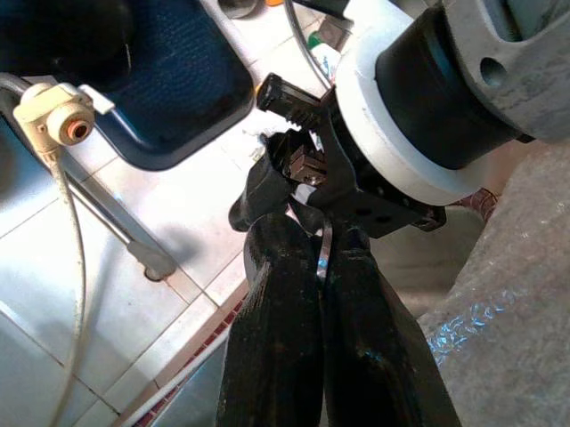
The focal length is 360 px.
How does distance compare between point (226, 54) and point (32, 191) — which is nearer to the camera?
point (32, 191)

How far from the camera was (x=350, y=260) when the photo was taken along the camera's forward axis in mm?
73

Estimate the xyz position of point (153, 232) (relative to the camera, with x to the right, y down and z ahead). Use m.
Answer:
(-0.200, 0.029, 0.535)

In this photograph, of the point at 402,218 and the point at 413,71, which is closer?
the point at 413,71

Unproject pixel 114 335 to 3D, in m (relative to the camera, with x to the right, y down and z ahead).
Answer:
(-0.235, 0.167, 0.486)

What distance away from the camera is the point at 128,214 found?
524 mm

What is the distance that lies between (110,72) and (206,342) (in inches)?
15.40

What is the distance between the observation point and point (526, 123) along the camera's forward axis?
0.08 metres

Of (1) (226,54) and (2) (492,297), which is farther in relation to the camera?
(1) (226,54)

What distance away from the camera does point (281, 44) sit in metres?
0.71

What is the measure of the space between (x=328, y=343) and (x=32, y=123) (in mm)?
354

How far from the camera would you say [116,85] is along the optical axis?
499mm

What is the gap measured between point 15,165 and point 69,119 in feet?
0.72

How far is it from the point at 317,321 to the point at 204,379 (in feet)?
1.45

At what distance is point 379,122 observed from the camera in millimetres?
102

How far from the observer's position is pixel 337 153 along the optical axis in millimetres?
119

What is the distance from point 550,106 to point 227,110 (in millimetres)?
559

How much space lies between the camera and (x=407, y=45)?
0.10 m

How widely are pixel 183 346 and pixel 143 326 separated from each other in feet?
0.21

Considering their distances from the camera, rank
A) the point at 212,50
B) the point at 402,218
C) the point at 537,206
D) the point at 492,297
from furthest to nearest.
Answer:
the point at 212,50
the point at 537,206
the point at 492,297
the point at 402,218

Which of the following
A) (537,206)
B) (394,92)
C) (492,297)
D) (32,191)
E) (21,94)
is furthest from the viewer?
(32,191)

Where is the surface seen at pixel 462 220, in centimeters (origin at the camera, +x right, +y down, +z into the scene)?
(16.6, 0.7, 34.1)

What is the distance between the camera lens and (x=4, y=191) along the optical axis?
18.23 inches
